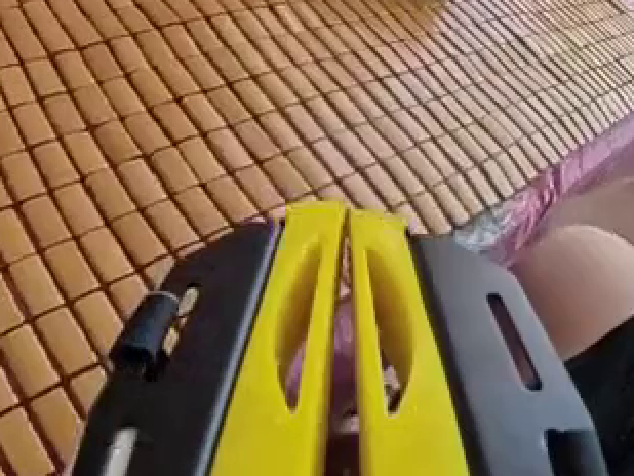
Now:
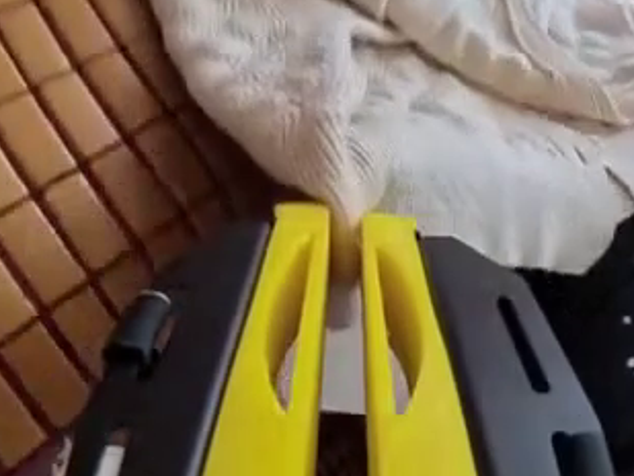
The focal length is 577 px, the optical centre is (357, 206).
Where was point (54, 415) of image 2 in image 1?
[69, 455]
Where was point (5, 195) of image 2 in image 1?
[52, 306]
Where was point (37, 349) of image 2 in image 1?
[63, 408]
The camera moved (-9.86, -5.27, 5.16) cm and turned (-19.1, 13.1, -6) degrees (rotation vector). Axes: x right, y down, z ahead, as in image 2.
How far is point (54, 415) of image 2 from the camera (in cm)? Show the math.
In image 1: (69, 455)
Lens distortion: too large to triangulate
Estimated depth ~ 18.4 cm
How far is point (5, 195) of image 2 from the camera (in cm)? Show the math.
In image 1: (52, 306)
Lens distortion: too large to triangulate
Estimated depth ~ 19.2 cm
